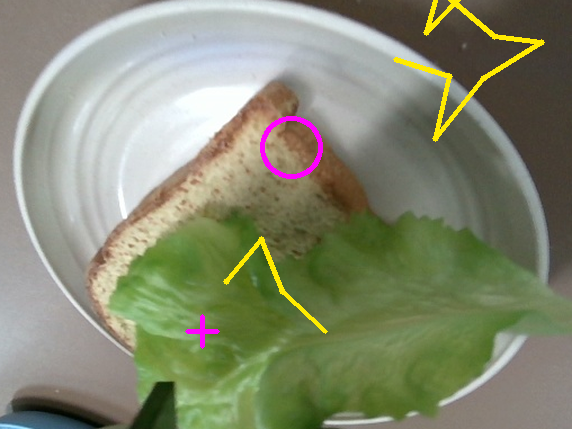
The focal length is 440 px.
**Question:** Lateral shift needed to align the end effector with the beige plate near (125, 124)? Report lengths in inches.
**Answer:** 1.6 inches to the left

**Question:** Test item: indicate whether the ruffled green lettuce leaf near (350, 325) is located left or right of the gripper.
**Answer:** right

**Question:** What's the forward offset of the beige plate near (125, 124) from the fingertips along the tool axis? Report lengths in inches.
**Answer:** around 0.4 inches

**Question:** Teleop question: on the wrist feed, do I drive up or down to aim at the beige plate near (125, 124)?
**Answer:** up

